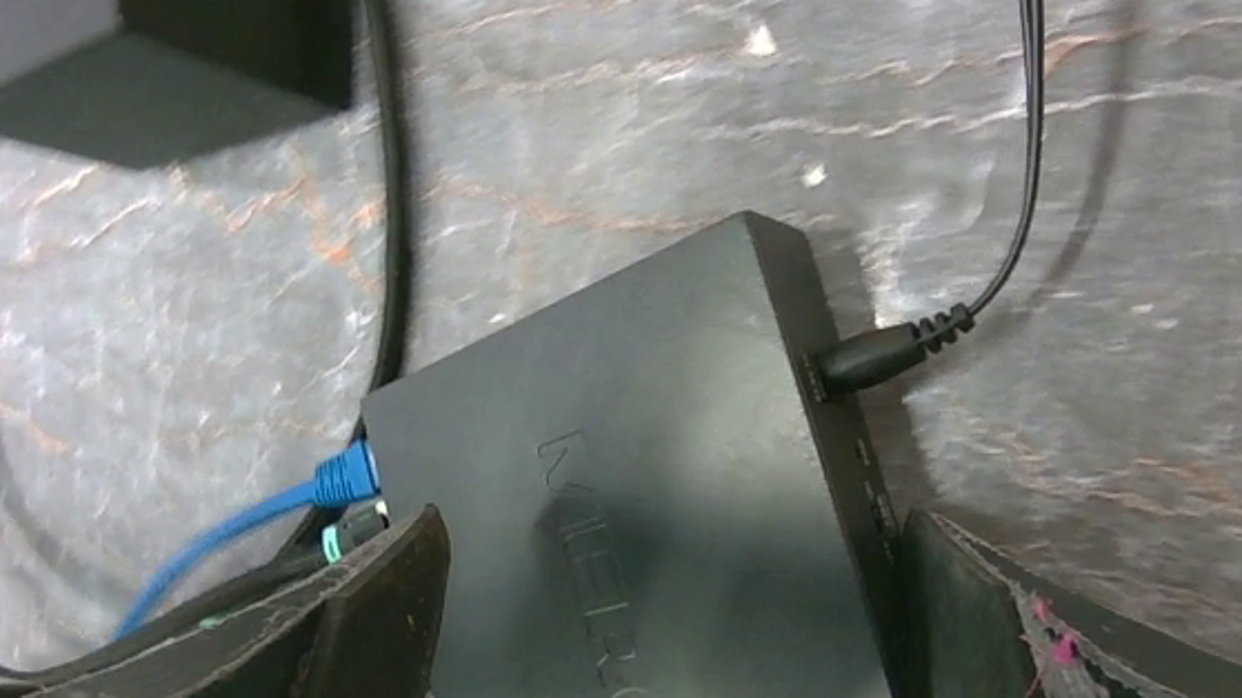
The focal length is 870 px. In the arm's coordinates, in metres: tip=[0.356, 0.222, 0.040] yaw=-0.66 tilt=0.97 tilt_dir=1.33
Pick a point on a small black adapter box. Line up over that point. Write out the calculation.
Small black adapter box: at (118, 58)
Where the gripper would land: (684, 534)
Error right in the image ≈ -0.130 m
Error up in the image ≈ 0.100 m
Image right, in the arm's axes = (cos(yaw), sin(yaw)) = (cos(-0.66), sin(-0.66)) = (0.790, -0.613)
Image up, in the arm's axes = (-sin(yaw), cos(yaw)) = (0.613, 0.790)
Move = error right × image right + error up × image up = -0.130 × (0.790, -0.613) + 0.100 × (0.613, 0.790) = (-0.041, 0.159) m
New position = tip + move = (0.356, 0.222) + (-0.041, 0.159) = (0.315, 0.381) m
Length of the move = √((-0.041)² + 0.159²) = 0.164 m
Lined up before the move (within 0.02 m)? 0.164 ≥ 0.02, so no
